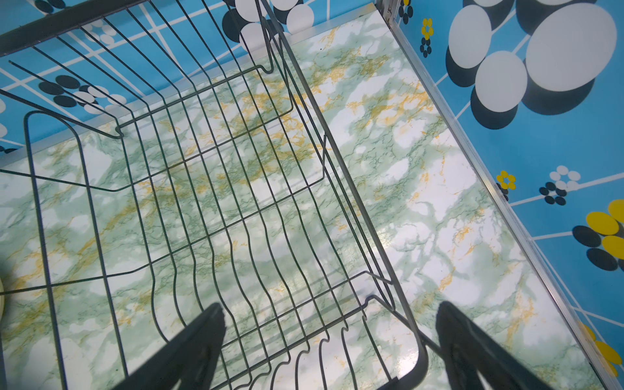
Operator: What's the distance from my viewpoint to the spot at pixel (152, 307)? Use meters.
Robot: About 0.303 meters
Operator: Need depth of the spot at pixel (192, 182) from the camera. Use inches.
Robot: About 13.6 inches
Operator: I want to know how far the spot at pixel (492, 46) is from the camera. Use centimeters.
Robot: About 30.4 centimeters
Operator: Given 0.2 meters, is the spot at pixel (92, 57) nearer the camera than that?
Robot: No
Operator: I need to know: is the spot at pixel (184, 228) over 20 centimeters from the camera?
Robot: Yes
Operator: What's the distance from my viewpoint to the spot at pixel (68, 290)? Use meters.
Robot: About 0.312 meters
